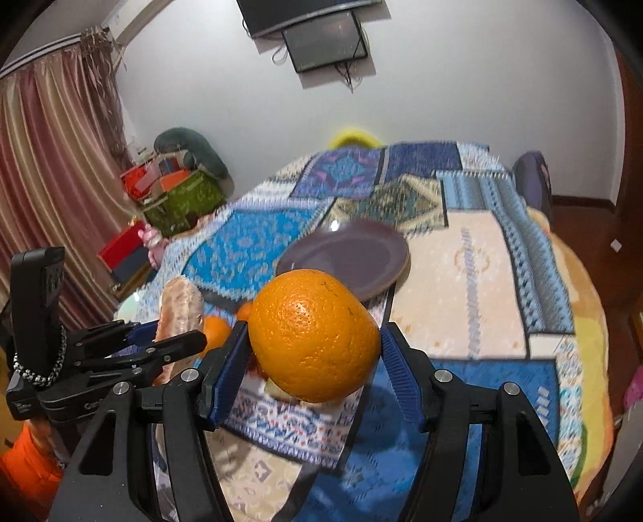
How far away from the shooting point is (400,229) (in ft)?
1.320

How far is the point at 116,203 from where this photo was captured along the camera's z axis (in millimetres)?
1310

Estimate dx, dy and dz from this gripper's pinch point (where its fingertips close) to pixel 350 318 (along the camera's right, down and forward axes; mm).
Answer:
(13, -16, -32)

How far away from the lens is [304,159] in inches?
26.87

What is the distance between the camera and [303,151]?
55.48 inches

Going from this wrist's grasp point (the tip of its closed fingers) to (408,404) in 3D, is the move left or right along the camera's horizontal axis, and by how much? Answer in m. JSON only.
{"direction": "right", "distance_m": 0.031}

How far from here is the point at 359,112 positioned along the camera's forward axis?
115.8 cm

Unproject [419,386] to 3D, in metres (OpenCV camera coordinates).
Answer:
(0.034, 0.039, 0.068)

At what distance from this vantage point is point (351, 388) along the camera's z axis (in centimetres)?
9.6

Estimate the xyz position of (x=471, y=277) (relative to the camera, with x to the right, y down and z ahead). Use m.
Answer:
(0.201, 0.015, 0.272)

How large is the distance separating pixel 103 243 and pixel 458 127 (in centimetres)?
237.8

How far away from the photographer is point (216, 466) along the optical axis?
0.170 m

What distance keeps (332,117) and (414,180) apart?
994 millimetres

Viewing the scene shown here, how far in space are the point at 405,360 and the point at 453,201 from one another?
0.444 meters

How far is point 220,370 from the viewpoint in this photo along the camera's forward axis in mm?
78

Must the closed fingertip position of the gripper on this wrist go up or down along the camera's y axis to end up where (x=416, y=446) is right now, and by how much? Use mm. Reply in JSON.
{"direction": "down", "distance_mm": 118}

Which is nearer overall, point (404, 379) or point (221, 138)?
point (404, 379)

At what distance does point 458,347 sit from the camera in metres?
0.217

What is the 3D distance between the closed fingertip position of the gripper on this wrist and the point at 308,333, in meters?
0.039

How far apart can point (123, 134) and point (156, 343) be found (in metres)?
2.273

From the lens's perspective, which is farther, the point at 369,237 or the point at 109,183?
the point at 109,183

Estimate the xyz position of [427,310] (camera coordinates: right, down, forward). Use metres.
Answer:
(0.130, 0.051, 0.262)

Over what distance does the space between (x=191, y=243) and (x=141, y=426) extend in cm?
51.0

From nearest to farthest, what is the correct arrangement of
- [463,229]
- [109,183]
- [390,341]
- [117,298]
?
[390,341] → [463,229] → [117,298] → [109,183]

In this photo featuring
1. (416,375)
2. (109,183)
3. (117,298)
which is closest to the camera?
(416,375)

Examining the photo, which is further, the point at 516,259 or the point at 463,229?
the point at 463,229

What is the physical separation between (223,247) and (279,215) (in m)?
0.152
